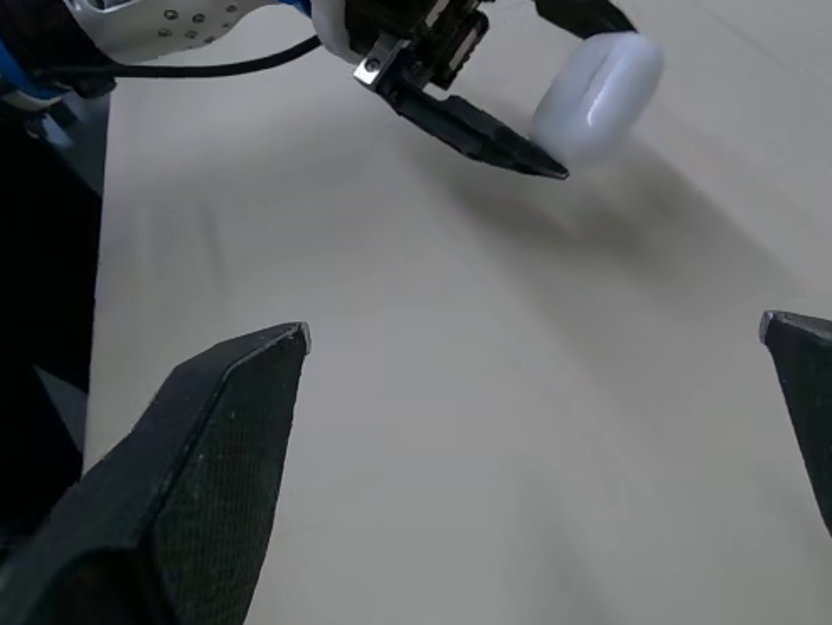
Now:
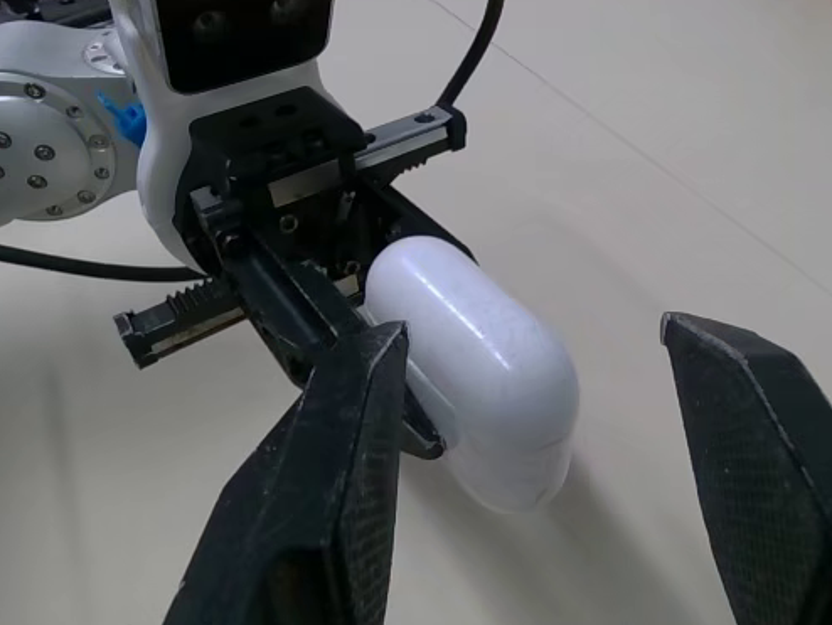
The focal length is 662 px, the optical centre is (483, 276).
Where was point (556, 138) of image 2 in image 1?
[680, 26]
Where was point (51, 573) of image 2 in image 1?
hidden
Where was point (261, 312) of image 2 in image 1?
moved
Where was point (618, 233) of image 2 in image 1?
[739, 116]
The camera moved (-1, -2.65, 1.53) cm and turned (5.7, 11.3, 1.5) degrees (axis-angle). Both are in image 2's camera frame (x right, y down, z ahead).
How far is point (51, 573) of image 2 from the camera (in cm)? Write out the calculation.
Match in image 1: hidden, so can't triangulate
Depth ≈ 23.8 cm
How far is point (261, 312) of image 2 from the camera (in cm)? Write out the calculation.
Match in image 1: it moved, so can't triangulate
Depth ≈ 14.6 cm
